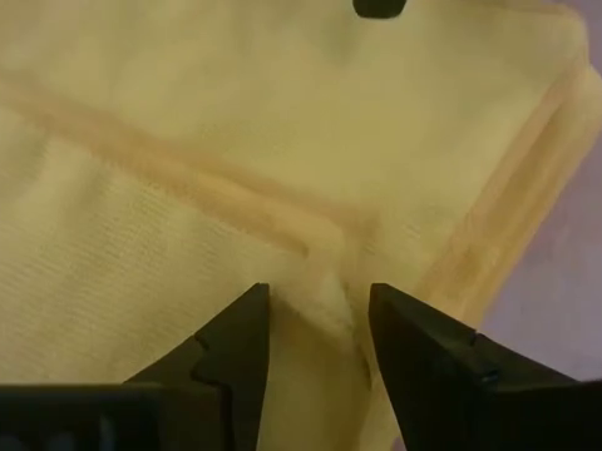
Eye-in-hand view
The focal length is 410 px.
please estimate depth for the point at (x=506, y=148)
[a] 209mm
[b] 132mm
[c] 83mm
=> [b] 132mm
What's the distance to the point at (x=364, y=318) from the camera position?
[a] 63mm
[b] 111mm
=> [b] 111mm
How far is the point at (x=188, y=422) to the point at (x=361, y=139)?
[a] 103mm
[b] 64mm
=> [a] 103mm
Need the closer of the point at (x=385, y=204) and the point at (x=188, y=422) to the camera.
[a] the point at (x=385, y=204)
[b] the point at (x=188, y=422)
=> [b] the point at (x=188, y=422)
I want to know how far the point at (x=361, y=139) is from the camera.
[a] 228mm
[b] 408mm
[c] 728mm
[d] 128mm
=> [d] 128mm
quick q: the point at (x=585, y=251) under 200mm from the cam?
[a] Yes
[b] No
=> [a] Yes
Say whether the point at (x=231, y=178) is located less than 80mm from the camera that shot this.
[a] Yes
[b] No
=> [b] No
